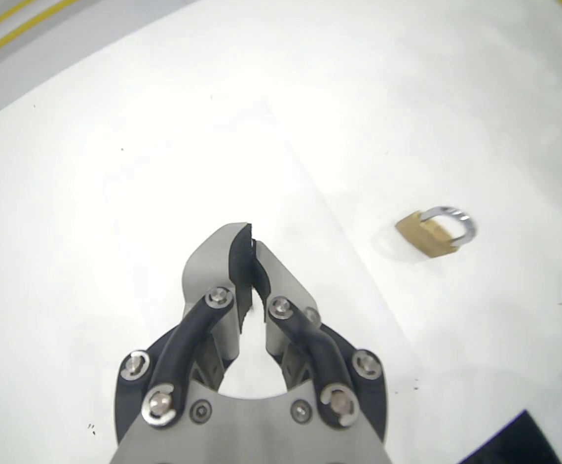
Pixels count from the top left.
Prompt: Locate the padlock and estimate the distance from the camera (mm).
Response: (432, 235), 204 millimeters

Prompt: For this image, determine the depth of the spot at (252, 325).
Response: 203 millimeters

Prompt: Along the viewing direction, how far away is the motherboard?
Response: I can't tell, because I don't see any motherboard.

